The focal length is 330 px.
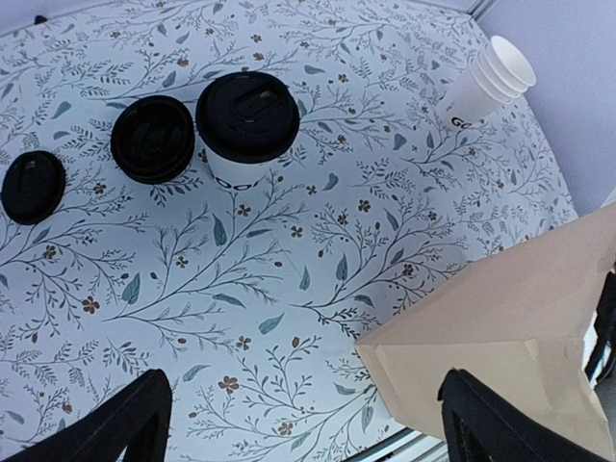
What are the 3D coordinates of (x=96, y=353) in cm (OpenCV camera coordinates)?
(-20.9, 12.8, 26.7)

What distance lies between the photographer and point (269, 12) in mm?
452

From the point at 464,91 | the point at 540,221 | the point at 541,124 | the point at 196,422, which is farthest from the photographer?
the point at 541,124

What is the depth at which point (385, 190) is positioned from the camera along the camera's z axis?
41.1cm

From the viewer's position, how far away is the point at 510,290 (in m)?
0.203

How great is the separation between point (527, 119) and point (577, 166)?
0.167m

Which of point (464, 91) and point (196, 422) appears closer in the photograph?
point (196, 422)

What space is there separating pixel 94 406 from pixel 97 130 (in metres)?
0.308

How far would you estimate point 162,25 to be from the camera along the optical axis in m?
0.391

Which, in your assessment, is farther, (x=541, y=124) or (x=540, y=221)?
(x=541, y=124)

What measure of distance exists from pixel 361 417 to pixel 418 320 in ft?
0.461

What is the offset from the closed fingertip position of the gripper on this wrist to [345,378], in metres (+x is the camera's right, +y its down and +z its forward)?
(0.043, 0.115, 0.237)

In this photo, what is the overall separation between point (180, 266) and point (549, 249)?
343 mm

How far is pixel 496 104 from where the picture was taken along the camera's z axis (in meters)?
0.391

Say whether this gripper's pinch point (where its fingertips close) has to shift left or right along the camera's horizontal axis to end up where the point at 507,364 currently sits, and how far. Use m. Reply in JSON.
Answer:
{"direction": "right", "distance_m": 0.109}

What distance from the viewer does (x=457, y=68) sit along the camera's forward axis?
0.547 m

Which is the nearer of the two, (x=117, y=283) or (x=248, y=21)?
(x=117, y=283)

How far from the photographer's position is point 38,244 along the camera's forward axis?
0.902 feet

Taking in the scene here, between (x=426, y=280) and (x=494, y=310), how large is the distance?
20.5cm

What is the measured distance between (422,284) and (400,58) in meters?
0.382

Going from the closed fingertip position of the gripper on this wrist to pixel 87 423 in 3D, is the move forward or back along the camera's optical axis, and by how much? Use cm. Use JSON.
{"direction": "back", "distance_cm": 3.6}

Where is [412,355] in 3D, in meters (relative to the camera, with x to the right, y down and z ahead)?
(0.083, 0.100, 0.232)

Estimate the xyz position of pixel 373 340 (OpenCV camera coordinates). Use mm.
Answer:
(70, 116, 316)

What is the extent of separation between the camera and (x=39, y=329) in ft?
0.831

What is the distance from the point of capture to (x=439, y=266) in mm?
405

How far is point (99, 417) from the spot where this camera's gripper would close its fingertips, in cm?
6.1

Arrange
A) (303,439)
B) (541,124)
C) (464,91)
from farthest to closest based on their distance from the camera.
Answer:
(541,124) > (464,91) > (303,439)
